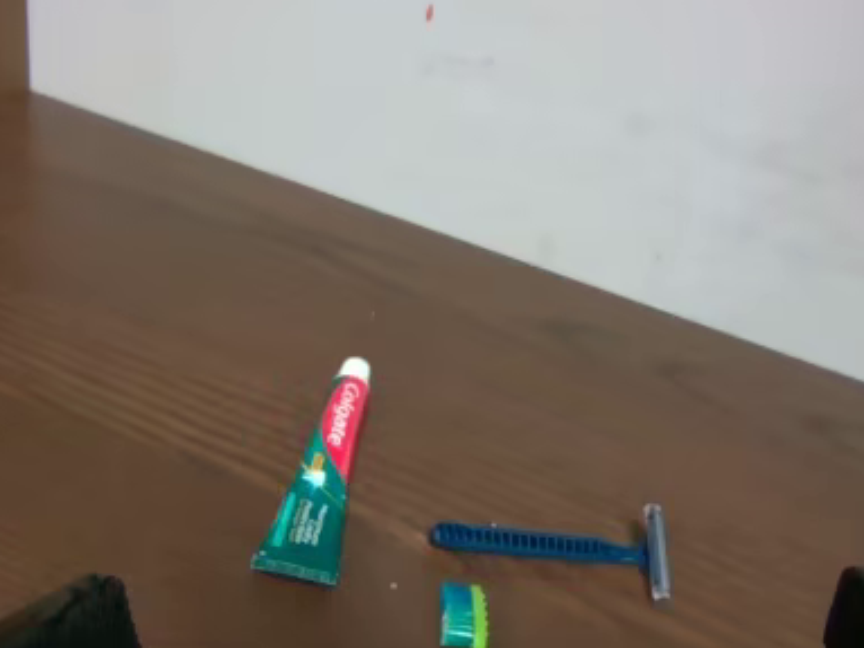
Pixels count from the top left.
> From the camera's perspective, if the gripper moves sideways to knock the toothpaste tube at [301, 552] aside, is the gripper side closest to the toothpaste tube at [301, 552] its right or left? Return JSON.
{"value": "left"}
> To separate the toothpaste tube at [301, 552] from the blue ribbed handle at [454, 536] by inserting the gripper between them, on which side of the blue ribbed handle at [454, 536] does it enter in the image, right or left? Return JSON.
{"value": "left"}
